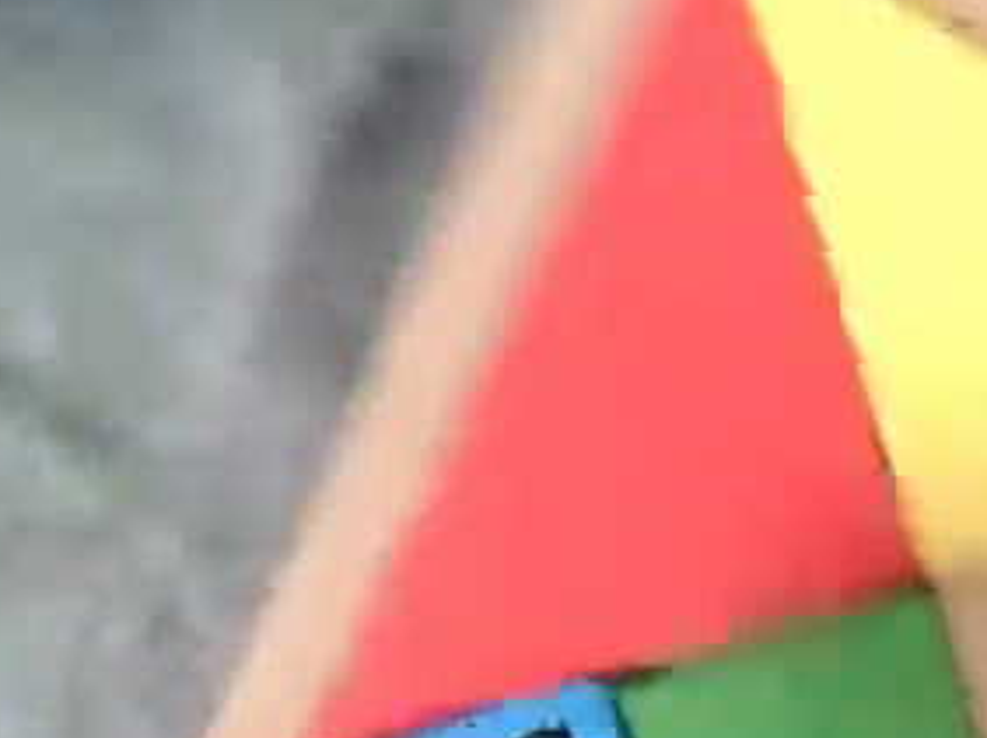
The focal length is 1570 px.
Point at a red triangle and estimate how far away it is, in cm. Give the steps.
Pixel: (659, 487)
Endpoints: (514, 336), (896, 517)
Apparent span = √((896 − 514)² + (517 − 336)²) = 423 px
Actual span ≈ 4.4 cm
Depth = focal length × actual span ÷ apparent span = 1570 × 4.4 ÷ 423 = 16.3 cm
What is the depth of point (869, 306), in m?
0.16
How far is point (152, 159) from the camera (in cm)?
16.4
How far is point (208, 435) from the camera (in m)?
0.17
